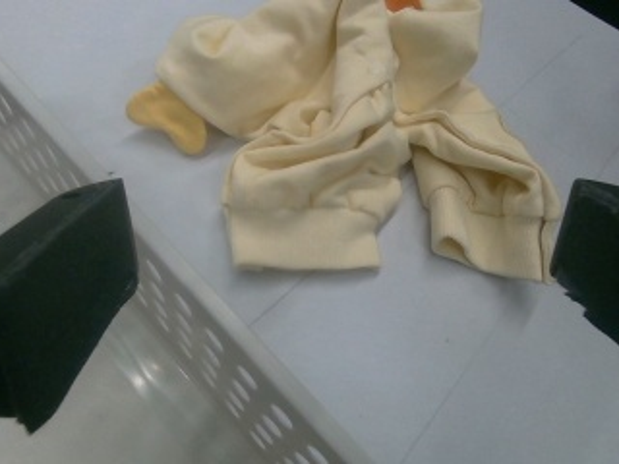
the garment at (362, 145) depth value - 21.7 cm
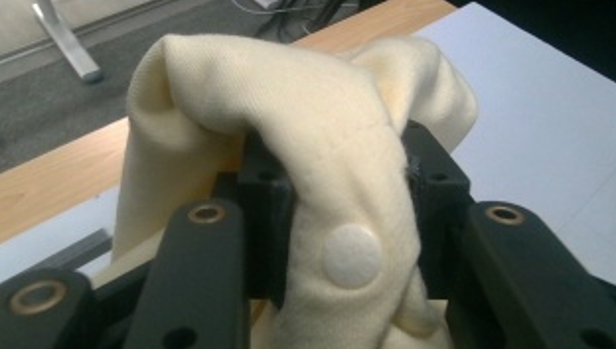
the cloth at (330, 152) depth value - 8.4 cm
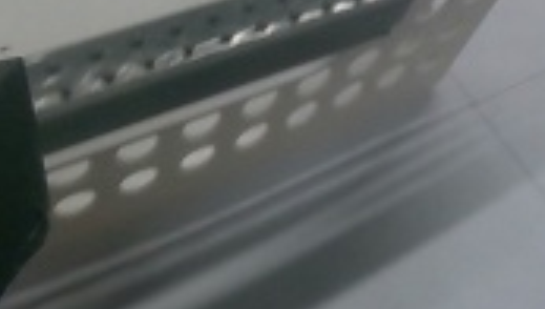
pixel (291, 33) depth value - 11.1 cm
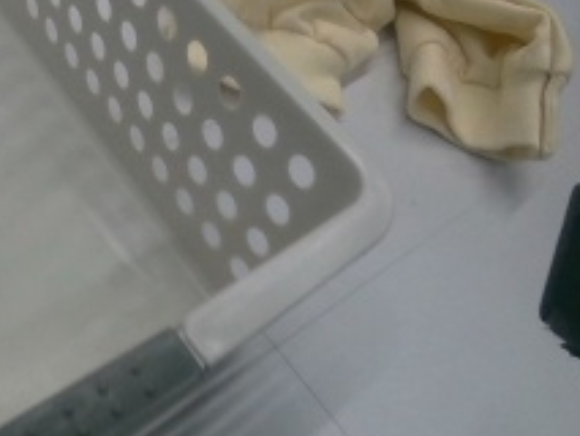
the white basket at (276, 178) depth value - 16.0 cm
